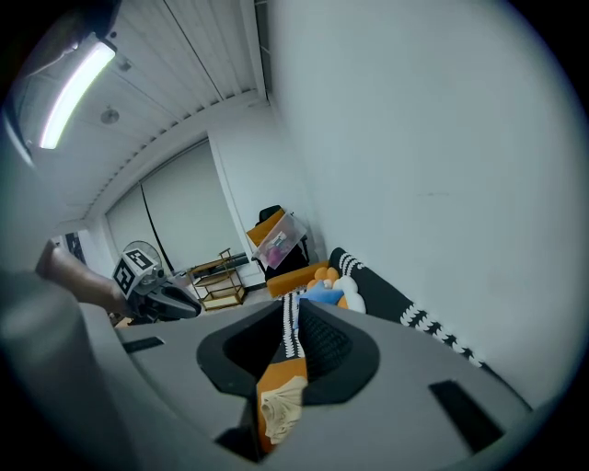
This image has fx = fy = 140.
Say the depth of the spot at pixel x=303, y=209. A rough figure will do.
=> 1.9 m
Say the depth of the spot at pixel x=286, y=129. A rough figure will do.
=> 1.6 m
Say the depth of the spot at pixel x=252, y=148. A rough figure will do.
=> 1.8 m
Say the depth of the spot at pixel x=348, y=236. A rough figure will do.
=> 0.9 m
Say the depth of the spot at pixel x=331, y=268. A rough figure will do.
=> 1.1 m
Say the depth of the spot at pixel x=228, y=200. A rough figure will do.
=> 1.9 m
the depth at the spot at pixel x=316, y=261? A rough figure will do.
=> 1.9 m
